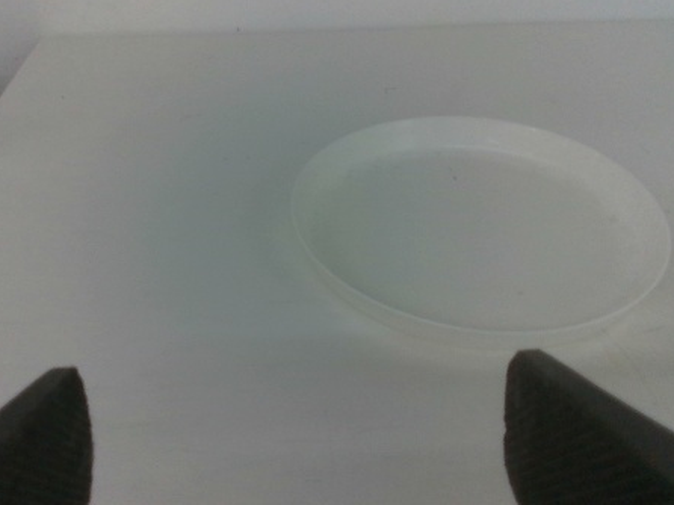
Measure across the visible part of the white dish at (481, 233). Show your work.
True size: about 19.1 cm
Opposite edges: (293, 191), (665, 268)
Apparent size = sqrt((665 - 293)^2 + (268 - 191)^2) = 380 px
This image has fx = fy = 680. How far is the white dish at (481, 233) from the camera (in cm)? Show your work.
Distance = focal length * true size / apparent size = 680 * 19.1 / 380 = 34.2 cm
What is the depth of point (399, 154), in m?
0.43
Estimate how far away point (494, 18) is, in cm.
60.9
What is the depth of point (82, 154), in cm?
44.9
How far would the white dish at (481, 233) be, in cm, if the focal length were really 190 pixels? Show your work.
Distance = focal length * true size / apparent size = 190 * 19.1 / 380 = 9.6 cm
